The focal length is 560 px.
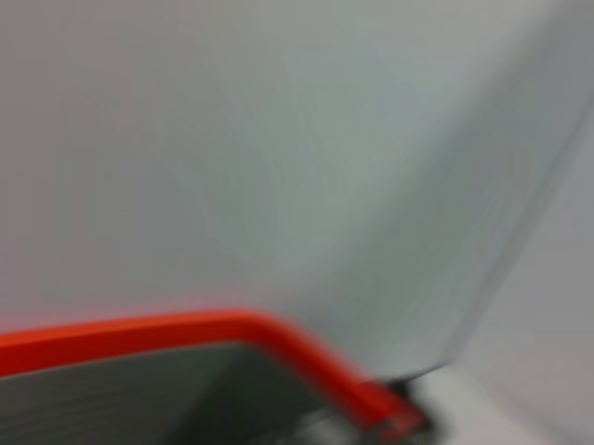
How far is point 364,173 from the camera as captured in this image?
0.439m

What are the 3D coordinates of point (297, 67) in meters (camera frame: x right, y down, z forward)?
(0.000, -0.091, 0.333)

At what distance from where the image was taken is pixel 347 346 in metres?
0.577

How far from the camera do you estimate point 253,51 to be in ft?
1.001

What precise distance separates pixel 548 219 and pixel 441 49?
1.608 ft

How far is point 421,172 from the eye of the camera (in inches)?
19.68

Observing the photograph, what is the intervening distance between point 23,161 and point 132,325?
12.7 centimetres

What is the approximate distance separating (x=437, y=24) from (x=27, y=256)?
0.310 meters

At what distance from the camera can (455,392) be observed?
77.2 centimetres

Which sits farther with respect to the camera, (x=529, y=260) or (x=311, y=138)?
(x=529, y=260)

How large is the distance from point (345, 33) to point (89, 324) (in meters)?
0.228

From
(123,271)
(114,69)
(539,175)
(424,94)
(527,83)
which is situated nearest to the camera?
(114,69)

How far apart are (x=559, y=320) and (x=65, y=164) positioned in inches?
30.08

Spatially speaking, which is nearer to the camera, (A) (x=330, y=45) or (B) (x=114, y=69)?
(B) (x=114, y=69)

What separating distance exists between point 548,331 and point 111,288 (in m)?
0.712

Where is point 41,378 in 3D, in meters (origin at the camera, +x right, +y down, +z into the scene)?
(-0.138, 0.084, 0.306)

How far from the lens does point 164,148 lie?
29.6 centimetres

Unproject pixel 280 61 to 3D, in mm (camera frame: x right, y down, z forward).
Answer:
(-9, -91, 322)

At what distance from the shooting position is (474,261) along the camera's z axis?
71.0 centimetres

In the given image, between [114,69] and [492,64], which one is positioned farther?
[492,64]

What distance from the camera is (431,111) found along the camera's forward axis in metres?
0.463

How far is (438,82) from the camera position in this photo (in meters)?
0.448

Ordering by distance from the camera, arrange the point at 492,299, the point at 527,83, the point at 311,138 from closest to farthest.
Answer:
1. the point at 311,138
2. the point at 527,83
3. the point at 492,299
